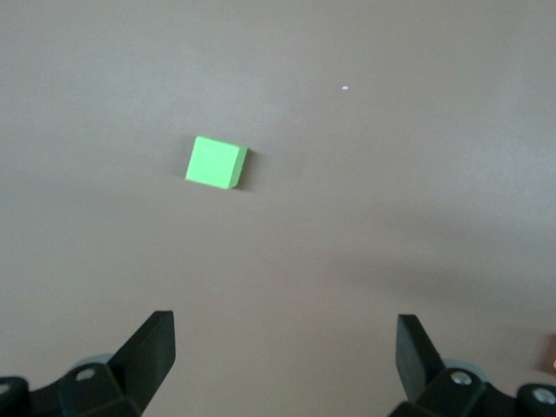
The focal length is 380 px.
Sideways, where's the green cube compared to the fingertips in inches? Round it. Answer in a sentence.
Relative to the jaws, the side-to-side position of the green cube is 5 inches to the left.

Tell me whether the jaws would still fall short of the green cube once pushed 28 inches along their axis.
no

